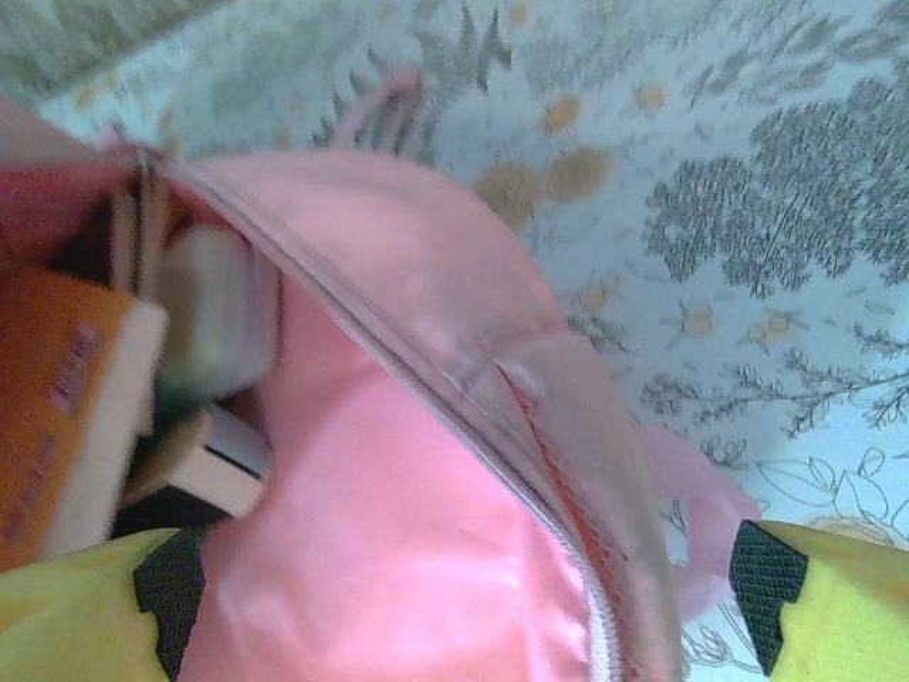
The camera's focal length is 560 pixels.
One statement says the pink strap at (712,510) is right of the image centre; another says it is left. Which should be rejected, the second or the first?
the second
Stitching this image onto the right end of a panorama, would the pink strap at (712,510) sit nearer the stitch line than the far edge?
no
